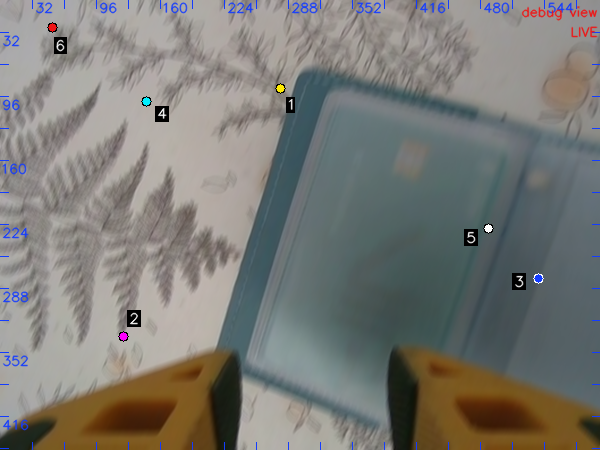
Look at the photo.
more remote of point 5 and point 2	point 2
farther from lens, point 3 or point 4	point 4
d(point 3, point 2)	142 mm
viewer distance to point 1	152 mm
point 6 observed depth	172 mm
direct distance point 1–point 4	51 mm
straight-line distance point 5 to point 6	175 mm
